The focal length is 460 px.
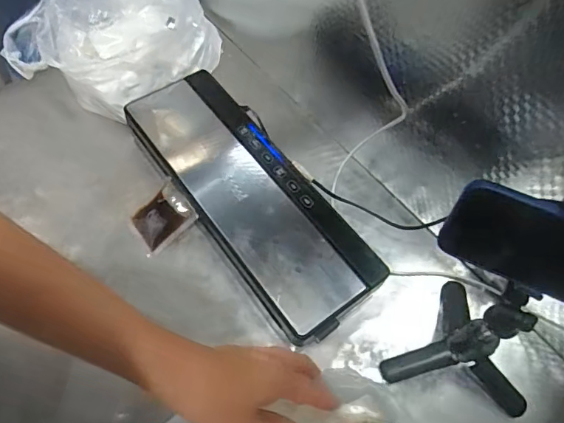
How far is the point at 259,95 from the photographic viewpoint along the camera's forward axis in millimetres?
702

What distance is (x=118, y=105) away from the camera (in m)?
0.607

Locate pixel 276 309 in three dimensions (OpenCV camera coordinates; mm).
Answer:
(-7, 100, 465)

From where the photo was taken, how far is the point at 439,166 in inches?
23.75

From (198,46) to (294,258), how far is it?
0.350 m

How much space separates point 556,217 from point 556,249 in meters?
0.028

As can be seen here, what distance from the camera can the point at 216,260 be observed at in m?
0.540

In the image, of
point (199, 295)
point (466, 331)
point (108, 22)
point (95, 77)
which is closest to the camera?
point (466, 331)

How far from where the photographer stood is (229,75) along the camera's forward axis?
0.709 metres

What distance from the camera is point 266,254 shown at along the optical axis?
1.612ft

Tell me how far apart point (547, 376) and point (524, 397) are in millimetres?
44

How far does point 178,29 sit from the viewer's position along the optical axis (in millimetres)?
640

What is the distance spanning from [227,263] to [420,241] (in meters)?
0.239

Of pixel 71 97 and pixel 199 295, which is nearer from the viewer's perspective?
pixel 199 295

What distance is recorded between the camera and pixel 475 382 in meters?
0.508

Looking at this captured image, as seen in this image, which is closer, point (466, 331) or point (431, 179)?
point (466, 331)

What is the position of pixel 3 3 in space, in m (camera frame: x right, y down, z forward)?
(-0.840, -0.627, 1.317)

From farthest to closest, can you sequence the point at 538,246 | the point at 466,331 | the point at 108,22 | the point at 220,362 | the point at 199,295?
the point at 108,22 > the point at 199,295 > the point at 466,331 > the point at 538,246 > the point at 220,362

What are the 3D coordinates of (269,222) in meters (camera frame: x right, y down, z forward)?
(-0.016, 0.012, 0.513)

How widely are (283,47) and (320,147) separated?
184 mm

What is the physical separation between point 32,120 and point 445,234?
1.922ft

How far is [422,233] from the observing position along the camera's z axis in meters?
0.573

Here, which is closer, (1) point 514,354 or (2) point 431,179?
(1) point 514,354
